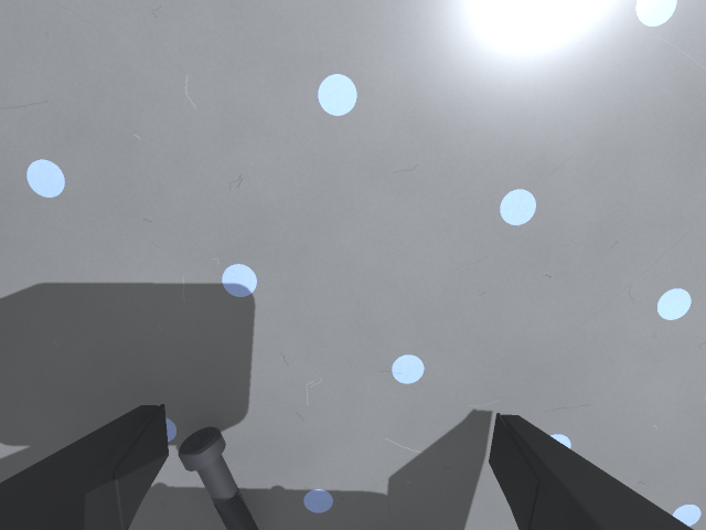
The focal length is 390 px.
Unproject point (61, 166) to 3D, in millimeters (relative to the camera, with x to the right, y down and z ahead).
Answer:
(-75, -25, 100)

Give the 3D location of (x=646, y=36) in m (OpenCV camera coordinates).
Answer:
(0.071, -0.055, 0.094)

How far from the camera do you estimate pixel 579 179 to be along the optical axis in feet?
0.337

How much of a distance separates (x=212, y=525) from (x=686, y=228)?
0.554 feet

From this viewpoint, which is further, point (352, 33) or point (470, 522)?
point (470, 522)

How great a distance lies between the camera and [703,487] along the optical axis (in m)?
0.129

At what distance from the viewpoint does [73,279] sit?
0.108m

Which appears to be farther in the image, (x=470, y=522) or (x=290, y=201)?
(x=470, y=522)

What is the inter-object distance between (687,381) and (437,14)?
127mm

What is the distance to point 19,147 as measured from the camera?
3.90 inches

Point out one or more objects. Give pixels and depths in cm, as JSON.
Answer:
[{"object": "bolt", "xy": [216, 477], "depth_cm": 11.4}]

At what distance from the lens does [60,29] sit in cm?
9.3

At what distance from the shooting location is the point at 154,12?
0.092 m

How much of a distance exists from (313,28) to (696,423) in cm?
15.9

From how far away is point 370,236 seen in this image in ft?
0.348

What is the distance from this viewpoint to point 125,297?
11.0 cm

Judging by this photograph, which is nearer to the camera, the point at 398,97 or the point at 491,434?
the point at 398,97

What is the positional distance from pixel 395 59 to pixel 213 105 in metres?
0.046
